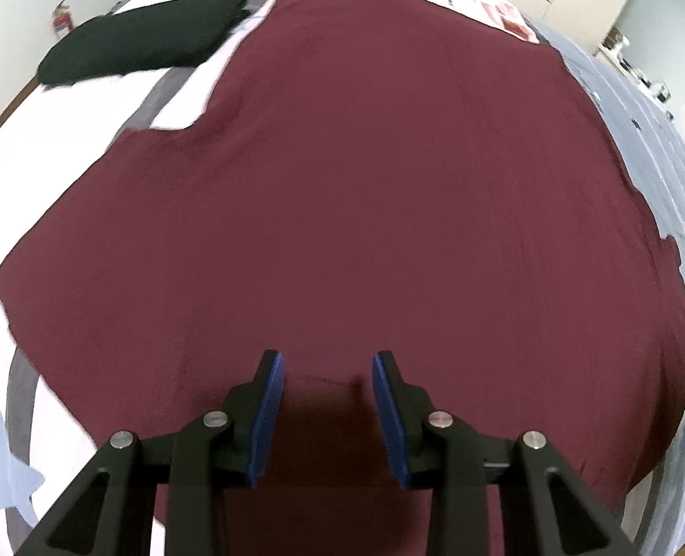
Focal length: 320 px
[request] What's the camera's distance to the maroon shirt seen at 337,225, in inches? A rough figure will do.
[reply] 7
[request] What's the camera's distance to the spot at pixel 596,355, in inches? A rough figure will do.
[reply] 5
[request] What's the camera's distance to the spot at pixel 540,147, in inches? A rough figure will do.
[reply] 8
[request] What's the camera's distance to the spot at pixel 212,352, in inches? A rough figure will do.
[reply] 5
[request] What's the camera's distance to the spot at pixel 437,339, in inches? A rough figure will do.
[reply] 6
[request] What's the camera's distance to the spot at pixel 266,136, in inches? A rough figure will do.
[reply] 7
